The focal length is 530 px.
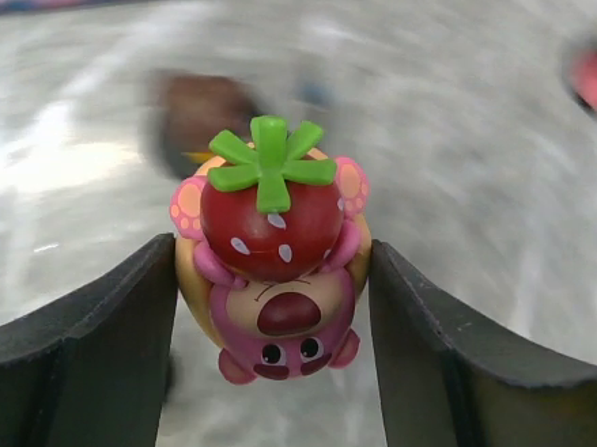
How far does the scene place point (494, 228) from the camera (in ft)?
0.953

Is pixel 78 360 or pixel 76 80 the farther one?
pixel 76 80

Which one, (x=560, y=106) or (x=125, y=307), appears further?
(x=560, y=106)

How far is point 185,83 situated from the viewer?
0.200 m

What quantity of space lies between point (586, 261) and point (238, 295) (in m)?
0.253

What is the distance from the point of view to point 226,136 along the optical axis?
10.6 cm

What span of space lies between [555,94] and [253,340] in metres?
0.253

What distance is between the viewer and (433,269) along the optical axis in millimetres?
283

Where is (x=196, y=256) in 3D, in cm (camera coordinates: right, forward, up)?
(-2.3, 12.3, -0.7)

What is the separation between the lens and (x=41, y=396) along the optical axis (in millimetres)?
68

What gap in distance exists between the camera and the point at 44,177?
9.49 inches

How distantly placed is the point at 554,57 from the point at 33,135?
0.279m

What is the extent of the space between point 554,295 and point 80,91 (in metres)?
0.270

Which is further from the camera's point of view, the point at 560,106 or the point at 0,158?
the point at 560,106

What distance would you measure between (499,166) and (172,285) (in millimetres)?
217

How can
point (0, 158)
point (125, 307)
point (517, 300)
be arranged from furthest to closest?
point (517, 300) → point (0, 158) → point (125, 307)

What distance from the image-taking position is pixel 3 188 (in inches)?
9.36

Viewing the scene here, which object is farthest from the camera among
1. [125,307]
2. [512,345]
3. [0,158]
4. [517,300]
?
[517,300]

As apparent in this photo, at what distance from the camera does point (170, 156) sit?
0.828 feet

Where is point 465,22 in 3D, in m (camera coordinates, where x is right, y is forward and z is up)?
(0.092, 0.285, 0.111)

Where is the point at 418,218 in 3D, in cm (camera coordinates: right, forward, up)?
(6.3, 28.1, 0.3)

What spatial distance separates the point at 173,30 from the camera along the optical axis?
25.2 cm

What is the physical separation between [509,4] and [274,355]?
255 millimetres
